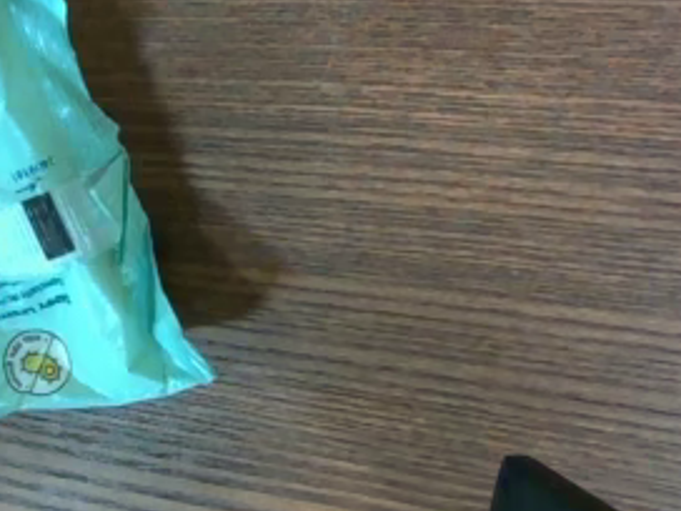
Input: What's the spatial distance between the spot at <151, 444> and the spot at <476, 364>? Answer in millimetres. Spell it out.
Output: Sixty-five millimetres
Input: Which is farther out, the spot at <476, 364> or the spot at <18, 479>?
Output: The spot at <18, 479>
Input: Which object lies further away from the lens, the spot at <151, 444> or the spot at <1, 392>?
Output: The spot at <151, 444>
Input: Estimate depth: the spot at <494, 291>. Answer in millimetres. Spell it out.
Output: One hundred forty-two millimetres
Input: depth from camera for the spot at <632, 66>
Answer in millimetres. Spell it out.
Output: One hundred twenty-eight millimetres
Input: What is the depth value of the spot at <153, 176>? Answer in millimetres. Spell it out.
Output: One hundred forty-three millimetres
